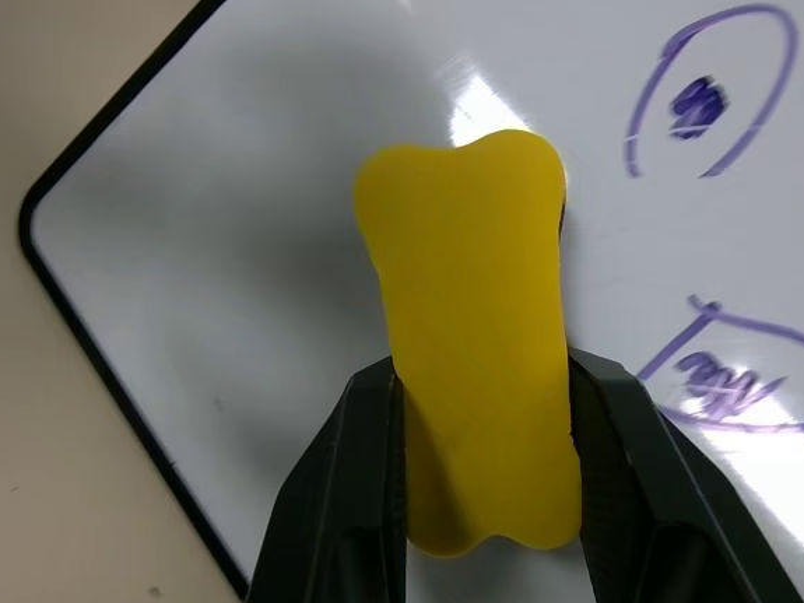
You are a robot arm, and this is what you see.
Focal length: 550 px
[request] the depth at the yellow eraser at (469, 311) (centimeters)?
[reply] The yellow eraser at (469, 311) appears at a camera distance of 8.4 cm.
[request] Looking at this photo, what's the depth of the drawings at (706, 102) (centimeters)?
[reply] The distance from the camera to the drawings at (706, 102) is 9.8 cm.
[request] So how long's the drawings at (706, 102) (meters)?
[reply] In real life, the drawings at (706, 102) is about 0.012 m long.
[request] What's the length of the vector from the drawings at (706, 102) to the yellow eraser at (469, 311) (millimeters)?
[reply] The Euclidean distance from the drawings at (706, 102) to the yellow eraser at (469, 311) measures 60 mm.
